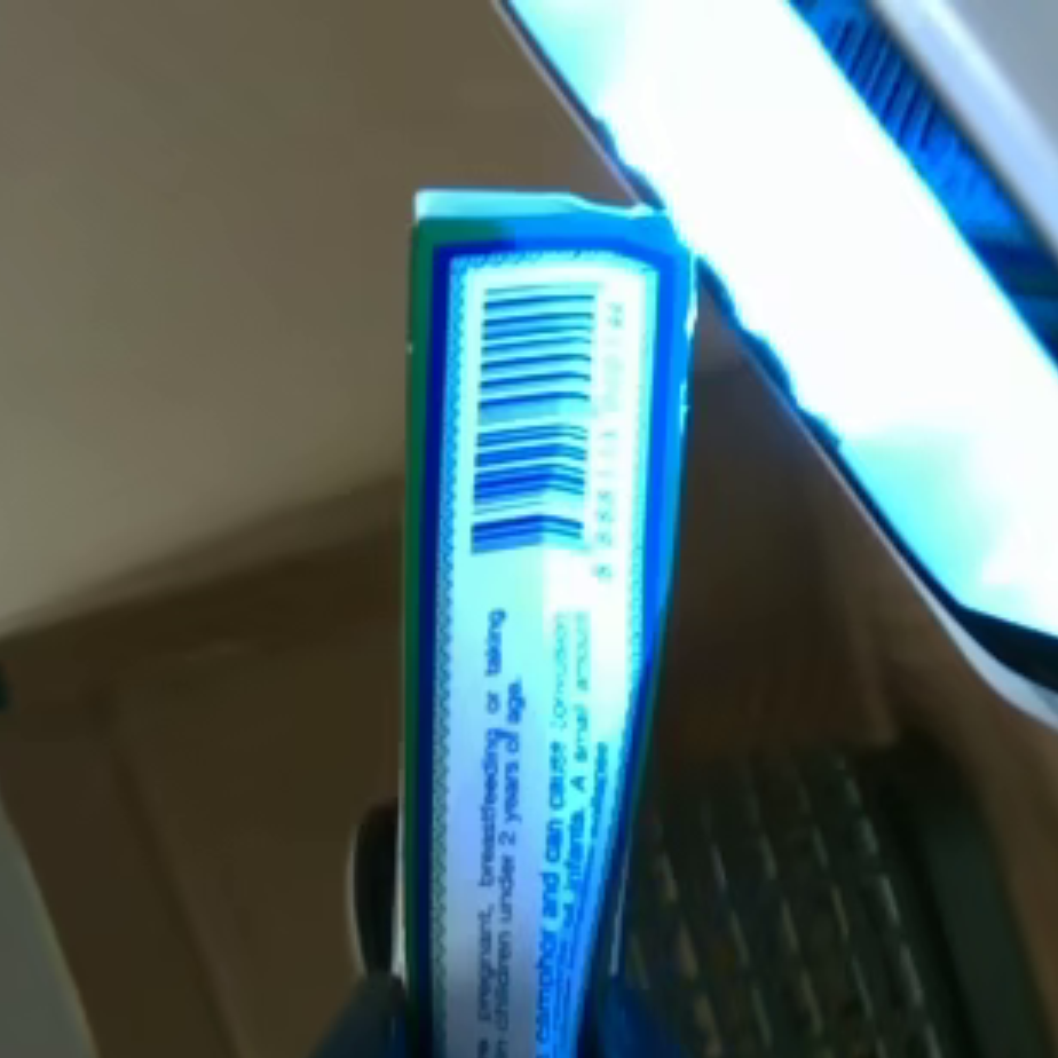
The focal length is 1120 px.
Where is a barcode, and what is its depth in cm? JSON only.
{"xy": [534, 341], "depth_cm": 7.2}
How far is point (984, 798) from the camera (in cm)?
46.6
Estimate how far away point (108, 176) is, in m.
0.280
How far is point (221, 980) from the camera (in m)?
0.983
